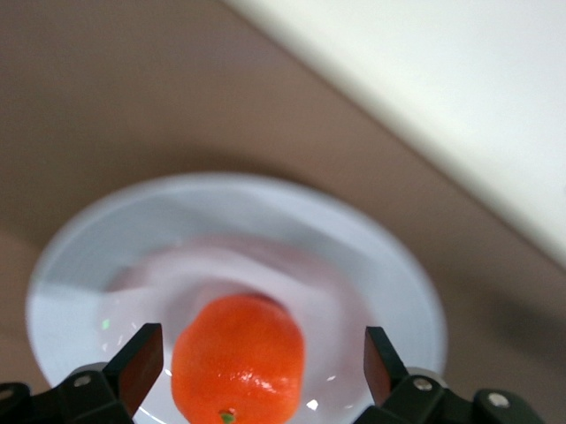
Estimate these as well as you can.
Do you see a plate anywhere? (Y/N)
Y
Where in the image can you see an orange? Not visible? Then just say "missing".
(237,359)
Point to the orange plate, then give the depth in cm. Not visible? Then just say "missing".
missing
